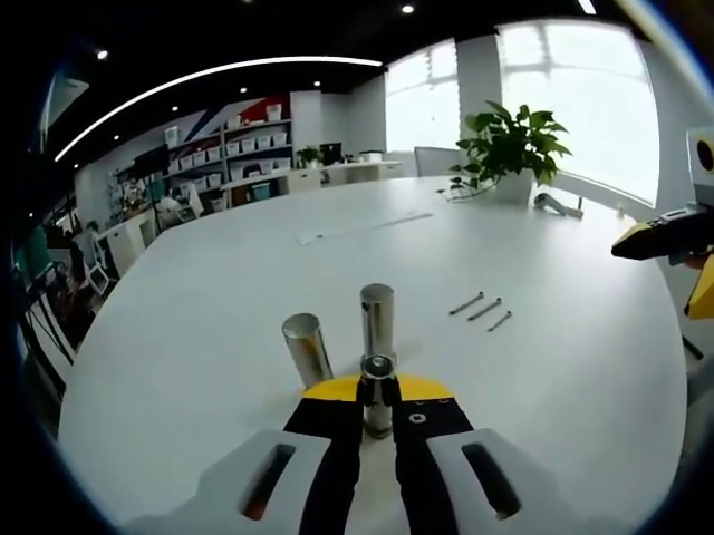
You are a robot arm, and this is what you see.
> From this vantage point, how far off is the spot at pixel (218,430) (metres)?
0.106
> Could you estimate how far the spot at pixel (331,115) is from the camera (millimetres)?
4622
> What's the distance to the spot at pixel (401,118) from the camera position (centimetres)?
344.2
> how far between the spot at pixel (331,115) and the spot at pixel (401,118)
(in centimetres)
214.3
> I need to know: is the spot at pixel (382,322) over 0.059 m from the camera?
Yes
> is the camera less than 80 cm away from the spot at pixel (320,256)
Yes
